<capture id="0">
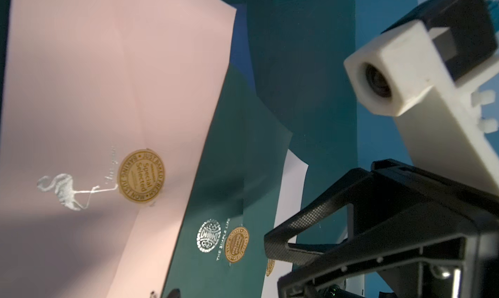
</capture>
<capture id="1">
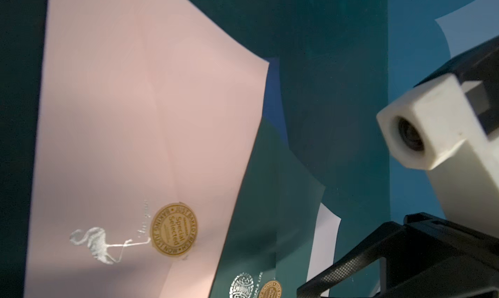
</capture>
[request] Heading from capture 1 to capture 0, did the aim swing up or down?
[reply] Down.
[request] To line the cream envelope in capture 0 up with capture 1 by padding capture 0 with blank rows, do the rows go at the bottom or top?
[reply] Top.
